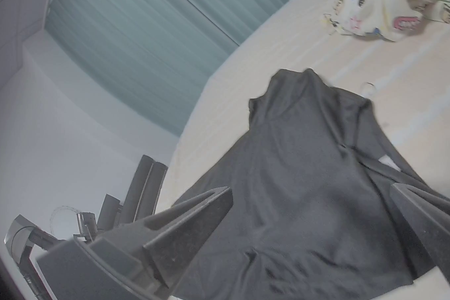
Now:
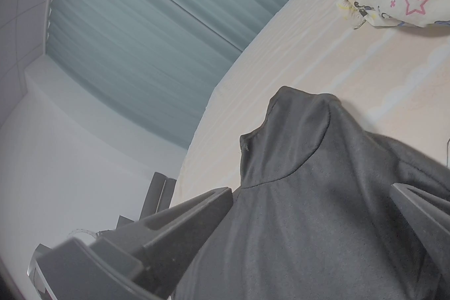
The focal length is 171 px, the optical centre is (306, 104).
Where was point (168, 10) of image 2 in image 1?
[172, 1]
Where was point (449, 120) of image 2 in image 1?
[364, 78]
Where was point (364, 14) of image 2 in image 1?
[335, 26]
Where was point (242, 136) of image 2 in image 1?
[250, 99]
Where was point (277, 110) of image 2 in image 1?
[275, 83]
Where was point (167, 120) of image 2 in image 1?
[159, 107]
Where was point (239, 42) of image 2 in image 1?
[237, 37]
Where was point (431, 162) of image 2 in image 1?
[351, 94]
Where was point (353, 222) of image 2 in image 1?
[315, 125]
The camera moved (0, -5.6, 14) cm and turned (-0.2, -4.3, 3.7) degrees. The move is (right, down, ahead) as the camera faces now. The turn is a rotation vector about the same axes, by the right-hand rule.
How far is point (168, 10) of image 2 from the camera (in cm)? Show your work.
In image 1: (172, 1)
Lens distortion: too large to triangulate
Estimated depth: about 109.0 cm
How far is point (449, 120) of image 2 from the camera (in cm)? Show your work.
In image 1: (364, 78)
Lens distortion: too large to triangulate
Estimated depth: about 9.9 cm
